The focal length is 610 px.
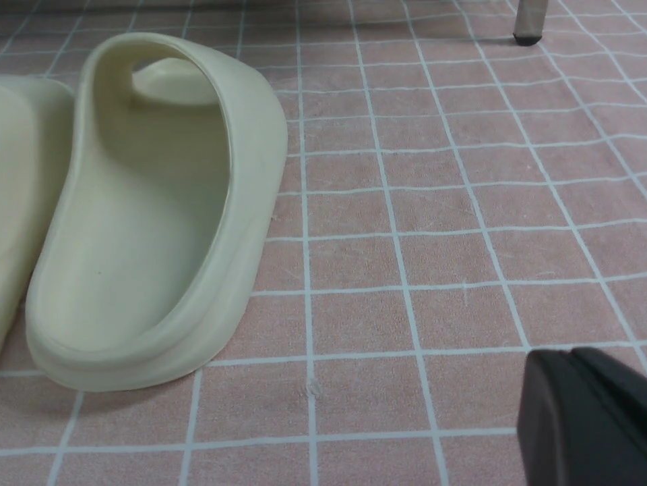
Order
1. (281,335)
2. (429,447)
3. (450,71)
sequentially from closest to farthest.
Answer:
(429,447), (281,335), (450,71)

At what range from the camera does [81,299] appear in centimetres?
29.8

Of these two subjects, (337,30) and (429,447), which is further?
(337,30)

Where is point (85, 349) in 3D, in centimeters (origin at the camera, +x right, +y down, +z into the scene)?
(-10.8, 4.8, 27.5)

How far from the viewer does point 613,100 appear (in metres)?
0.45

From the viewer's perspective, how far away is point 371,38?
0.53m

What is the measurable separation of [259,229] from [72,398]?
125 mm

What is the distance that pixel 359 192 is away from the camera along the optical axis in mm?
375

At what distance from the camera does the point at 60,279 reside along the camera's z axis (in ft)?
0.98

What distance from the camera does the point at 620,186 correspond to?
0.37 m

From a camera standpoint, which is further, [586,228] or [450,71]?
[450,71]

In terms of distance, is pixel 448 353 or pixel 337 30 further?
pixel 337 30

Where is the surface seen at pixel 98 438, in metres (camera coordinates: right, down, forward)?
(-0.096, 0.083, 0.259)

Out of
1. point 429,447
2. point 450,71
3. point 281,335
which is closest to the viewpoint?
point 429,447

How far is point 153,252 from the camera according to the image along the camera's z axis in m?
0.32

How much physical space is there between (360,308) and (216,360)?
0.08m

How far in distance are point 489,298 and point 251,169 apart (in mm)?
142

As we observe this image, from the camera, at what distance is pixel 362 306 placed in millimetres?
309

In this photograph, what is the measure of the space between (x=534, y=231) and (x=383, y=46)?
0.24m

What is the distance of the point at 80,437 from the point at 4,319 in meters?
0.08

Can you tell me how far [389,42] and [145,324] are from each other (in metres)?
0.34

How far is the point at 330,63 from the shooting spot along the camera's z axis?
500mm

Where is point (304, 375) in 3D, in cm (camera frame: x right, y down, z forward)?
(-0.9, 6.1, 27.9)
